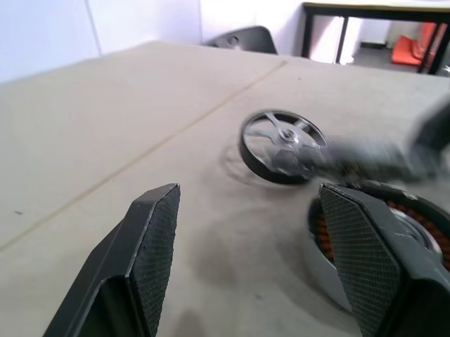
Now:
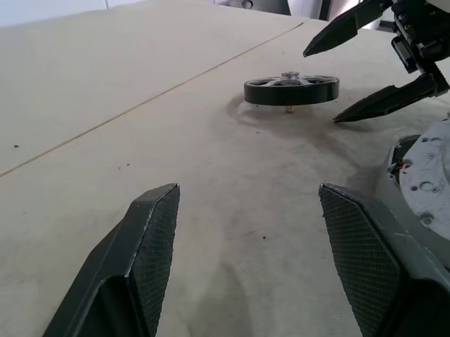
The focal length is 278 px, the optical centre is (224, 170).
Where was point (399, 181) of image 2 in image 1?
hidden
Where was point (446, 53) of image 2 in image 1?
moved
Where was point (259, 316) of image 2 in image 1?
out of view
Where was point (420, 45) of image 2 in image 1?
moved
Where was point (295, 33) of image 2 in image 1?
[279, 73]
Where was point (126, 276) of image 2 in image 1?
on the gripper
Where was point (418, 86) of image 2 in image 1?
moved
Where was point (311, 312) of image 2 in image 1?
out of view
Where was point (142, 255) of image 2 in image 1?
on the gripper
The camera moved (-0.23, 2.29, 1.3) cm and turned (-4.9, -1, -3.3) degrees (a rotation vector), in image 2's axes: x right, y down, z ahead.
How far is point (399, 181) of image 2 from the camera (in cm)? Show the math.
Same point in image 1: hidden, so can't triangulate
Depth ≈ 13.9 cm
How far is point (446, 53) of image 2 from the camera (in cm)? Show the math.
Same point in image 1: it moved, so can't triangulate
Depth ≈ 18.9 cm
